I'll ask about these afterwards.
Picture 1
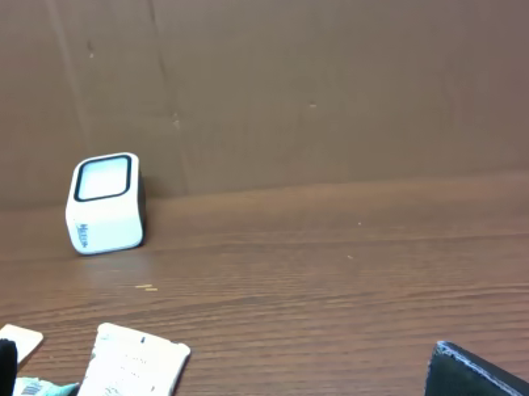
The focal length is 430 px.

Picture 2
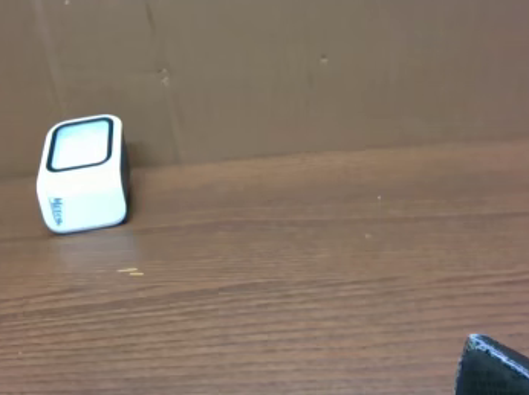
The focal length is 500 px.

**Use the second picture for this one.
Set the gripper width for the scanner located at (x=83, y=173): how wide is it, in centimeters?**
about 9.3 centimetres

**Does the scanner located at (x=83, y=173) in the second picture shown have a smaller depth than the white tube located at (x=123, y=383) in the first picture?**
no

